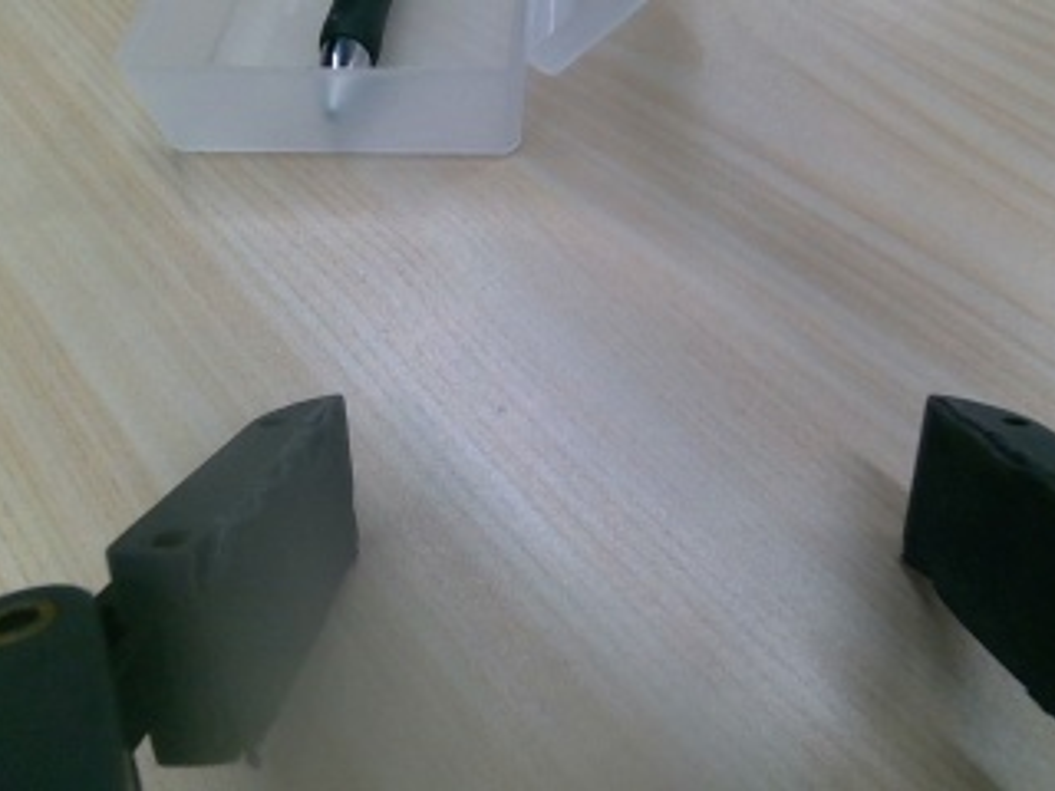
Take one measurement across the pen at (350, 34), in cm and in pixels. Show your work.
Real size ~ 1.1 cm
Opposite edges: (321, 34), (380, 34)
Size in pixels = 380 - 321 = 59 px
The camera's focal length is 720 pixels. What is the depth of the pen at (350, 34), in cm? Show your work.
Depth = focal length * real size / size in pixels = 720 * 1.1 / 59 = 13.4 cm
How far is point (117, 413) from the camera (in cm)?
11.2
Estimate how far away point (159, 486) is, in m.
0.11
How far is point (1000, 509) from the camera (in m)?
0.07
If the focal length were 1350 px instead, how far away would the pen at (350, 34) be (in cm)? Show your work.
Depth = focal length * real size / size in pixels = 1350 * 1.1 / 59 = 25.2 cm
